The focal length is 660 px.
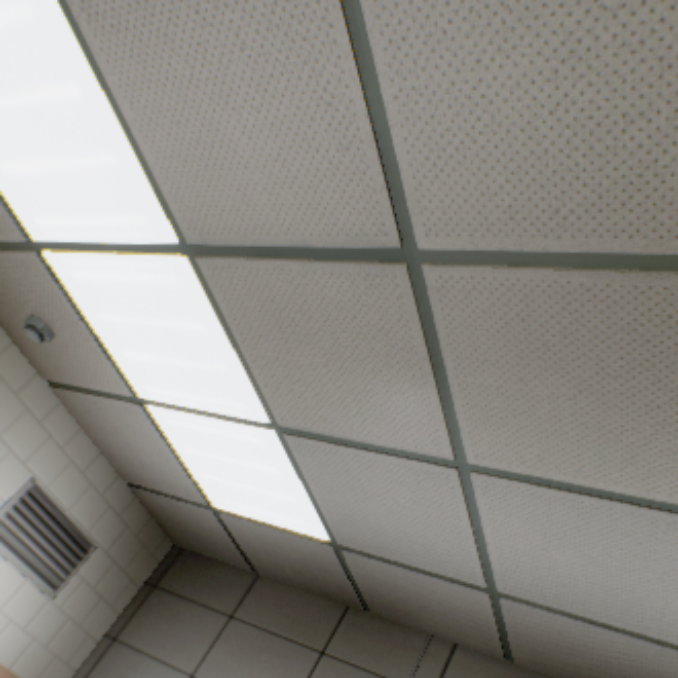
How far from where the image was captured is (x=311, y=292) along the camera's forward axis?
8.19 ft

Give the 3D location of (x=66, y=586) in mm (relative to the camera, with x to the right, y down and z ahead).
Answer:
(-1929, 1764, 4455)

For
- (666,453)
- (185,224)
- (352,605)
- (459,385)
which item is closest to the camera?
(666,453)

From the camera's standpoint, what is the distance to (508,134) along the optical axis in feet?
5.78

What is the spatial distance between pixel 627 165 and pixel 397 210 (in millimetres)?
672

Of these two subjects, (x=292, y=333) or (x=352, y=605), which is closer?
(x=292, y=333)

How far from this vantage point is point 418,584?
3604 mm

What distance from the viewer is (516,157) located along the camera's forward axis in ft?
5.86

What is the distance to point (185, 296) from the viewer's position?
291 centimetres

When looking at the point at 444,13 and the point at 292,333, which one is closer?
the point at 444,13

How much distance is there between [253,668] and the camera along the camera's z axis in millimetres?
4139

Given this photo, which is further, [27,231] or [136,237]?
[27,231]

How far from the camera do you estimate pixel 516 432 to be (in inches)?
94.9

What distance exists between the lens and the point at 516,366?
7.27ft

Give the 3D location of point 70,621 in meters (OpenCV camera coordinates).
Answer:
(-1.93, 2.04, 4.49)

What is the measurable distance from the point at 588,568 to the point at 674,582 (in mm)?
347

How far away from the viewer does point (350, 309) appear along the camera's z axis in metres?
2.45

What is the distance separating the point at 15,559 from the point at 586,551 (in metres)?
3.52

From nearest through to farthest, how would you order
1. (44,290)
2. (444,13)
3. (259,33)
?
(444,13), (259,33), (44,290)

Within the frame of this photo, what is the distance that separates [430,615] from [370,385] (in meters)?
1.93

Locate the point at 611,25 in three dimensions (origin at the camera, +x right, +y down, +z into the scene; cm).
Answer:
(57, -64, 151)

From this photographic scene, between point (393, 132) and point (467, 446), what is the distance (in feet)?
4.12

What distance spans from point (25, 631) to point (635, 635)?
3.81 m
